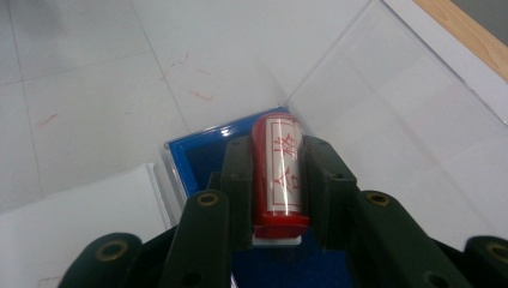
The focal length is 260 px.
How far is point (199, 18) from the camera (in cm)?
23.7
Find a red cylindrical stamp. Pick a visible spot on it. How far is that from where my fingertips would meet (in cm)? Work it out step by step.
Where the fingertips would meet: at (274, 158), depth ≈ 11.2 cm
Red cylindrical stamp: at (279, 217), depth ≈ 8.0 cm
Ahead = object depth − fingertip depth = 8.0 − 11.2 = -3.2 cm
Right of the fingertips ≈ -0.1 cm
Down from the fingertips ≈ 1.6 cm
Straight-line distance = √(ahead² + right² + down²) = √((-3.2)² + (-0.1)² + 1.6²) = 3.6 cm
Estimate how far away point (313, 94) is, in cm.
20.1
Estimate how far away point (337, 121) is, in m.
0.197
